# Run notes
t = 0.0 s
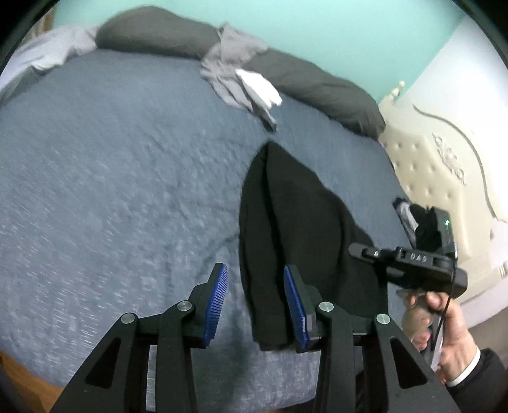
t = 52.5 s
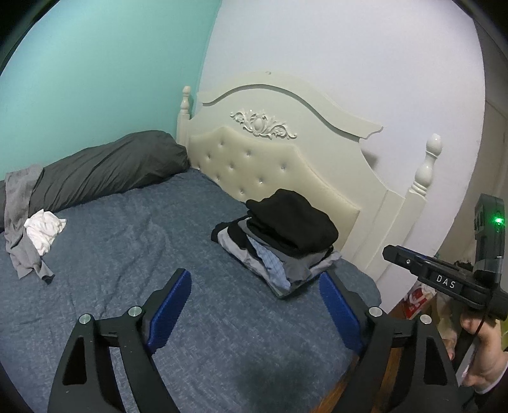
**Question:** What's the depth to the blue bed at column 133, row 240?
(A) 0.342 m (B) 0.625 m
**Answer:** B

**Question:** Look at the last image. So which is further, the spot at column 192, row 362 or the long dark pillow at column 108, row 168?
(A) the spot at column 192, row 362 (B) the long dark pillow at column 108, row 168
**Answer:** B

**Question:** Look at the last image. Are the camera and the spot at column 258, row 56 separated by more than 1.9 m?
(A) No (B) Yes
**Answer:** A

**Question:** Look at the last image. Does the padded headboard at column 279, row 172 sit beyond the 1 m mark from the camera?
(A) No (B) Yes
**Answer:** A

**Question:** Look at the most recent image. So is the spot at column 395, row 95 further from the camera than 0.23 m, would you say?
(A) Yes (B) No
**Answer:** A

